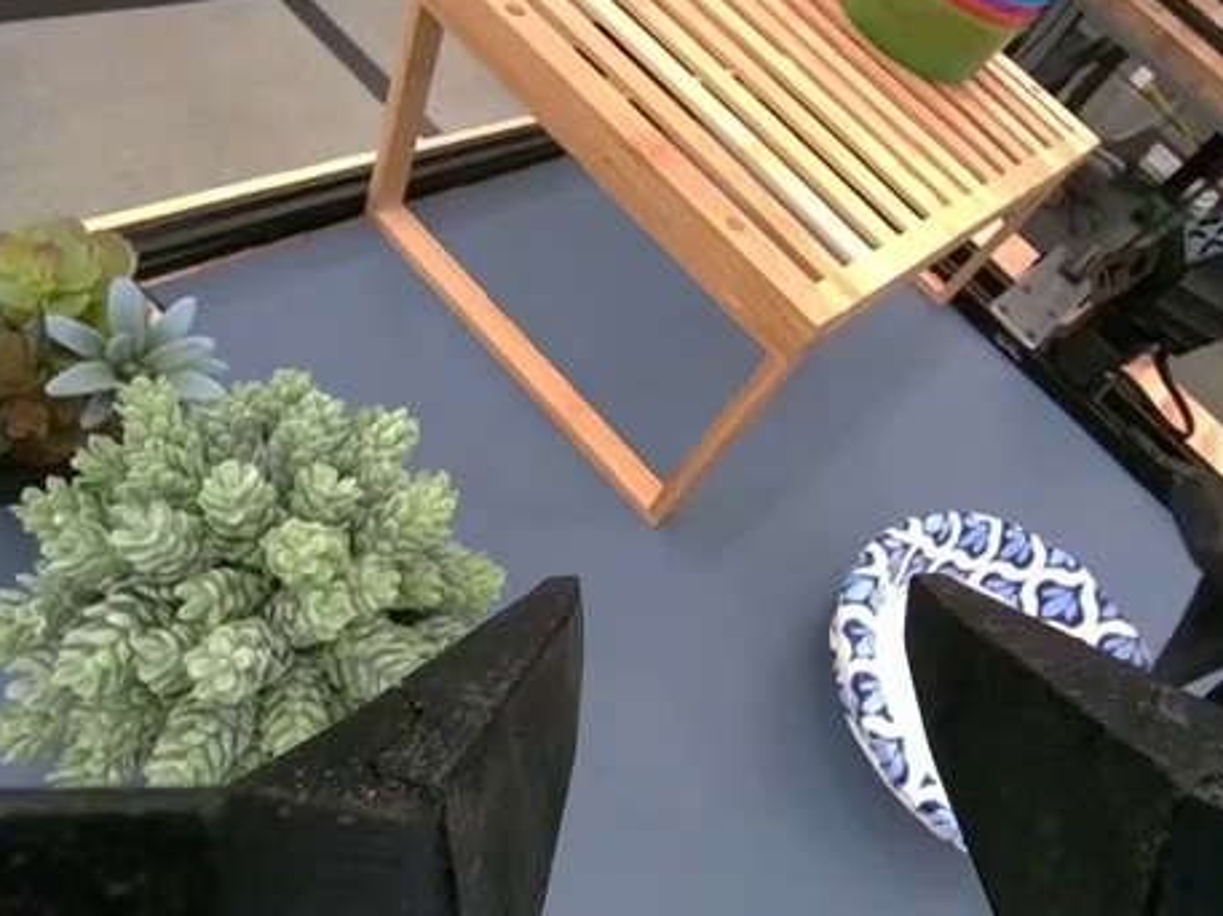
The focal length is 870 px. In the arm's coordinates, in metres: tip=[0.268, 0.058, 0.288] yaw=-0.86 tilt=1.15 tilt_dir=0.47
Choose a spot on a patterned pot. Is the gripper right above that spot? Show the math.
Patterned pot: pixel (231, 563)
Where the gripper would land: below the picture
Gap right in the picture: about -0.071 m
Gap up in the picture: about 0.090 m
Picture right, in the arm's axes = (cos(yaw), sin(yaw)) = (cos(-0.86), sin(-0.86)) = (0.652, -0.758)
Picture up, in the arm's axes = (-sin(yaw), cos(yaw)) = (0.758, 0.652)
Move = gap right * picture right + gap up * picture up = -0.071 * (0.652, -0.758) + 0.090 * (0.758, 0.652) = (0.022, 0.112) m
New position = tip + move = (0.268, 0.058) + (0.022, 0.112) = (0.290, 0.170) m
Length of the move = sqrt(0.022^2 + 0.112^2) = 0.114 m
Lined up (within 0.02 m)? 0.114 >= 0.02, so no
